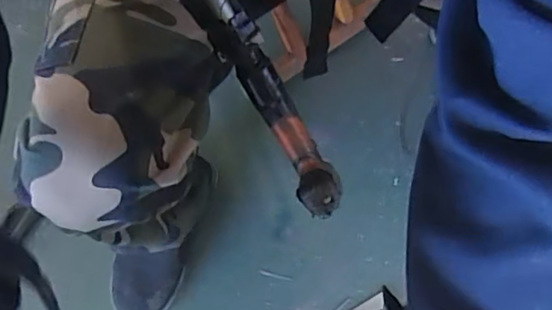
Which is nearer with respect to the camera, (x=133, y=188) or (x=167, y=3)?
(x=133, y=188)

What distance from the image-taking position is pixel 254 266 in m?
0.850

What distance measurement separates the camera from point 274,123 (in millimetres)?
565

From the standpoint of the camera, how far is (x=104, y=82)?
0.410 meters

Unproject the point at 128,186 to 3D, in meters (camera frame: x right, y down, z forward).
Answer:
(-0.104, 0.023, 0.408)

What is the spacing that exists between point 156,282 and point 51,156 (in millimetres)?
452

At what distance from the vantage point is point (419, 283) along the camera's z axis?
1.020ft

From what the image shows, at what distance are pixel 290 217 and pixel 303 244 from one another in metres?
0.050

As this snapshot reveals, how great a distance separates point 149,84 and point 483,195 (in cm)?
24.8

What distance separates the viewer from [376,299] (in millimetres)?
822

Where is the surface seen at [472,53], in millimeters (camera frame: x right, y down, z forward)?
(100, -51, 298)

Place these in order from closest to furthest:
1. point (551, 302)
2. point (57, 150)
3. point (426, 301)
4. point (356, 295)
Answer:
point (551, 302) → point (426, 301) → point (57, 150) → point (356, 295)

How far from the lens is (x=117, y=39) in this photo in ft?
1.406

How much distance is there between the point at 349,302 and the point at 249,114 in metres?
0.320

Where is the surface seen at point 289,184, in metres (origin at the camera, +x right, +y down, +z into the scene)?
(0.020, 0.045, 0.859)

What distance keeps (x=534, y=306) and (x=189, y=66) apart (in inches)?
12.35

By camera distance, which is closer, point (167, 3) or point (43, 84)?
point (43, 84)

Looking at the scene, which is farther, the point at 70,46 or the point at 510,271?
the point at 70,46

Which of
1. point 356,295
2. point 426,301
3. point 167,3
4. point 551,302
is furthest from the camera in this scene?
point 356,295

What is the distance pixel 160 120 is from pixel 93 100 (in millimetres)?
49

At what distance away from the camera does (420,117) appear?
907 millimetres

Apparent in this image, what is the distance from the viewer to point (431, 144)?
1.126 ft

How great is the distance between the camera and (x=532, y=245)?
26.1 centimetres
